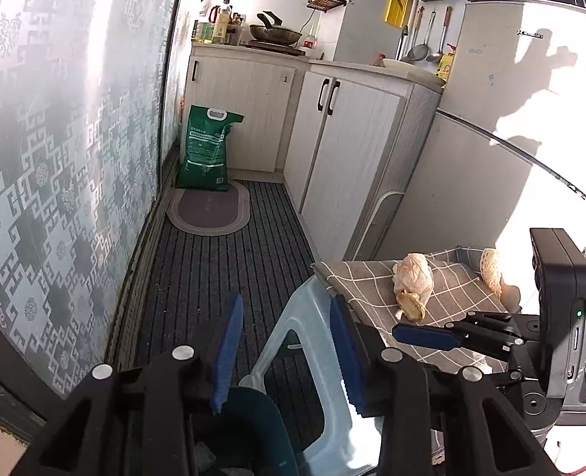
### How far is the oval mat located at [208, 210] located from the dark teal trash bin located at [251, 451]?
I'd say 99 cm.

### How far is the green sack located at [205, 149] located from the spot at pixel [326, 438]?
I'd say 129 cm.

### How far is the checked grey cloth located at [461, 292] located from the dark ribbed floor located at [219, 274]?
I'd say 74 cm.

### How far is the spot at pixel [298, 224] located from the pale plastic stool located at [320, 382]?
I'd say 102 cm.

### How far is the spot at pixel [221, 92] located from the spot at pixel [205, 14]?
I'd say 43 cm.

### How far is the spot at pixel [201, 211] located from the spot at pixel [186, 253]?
I'd say 30 cm.

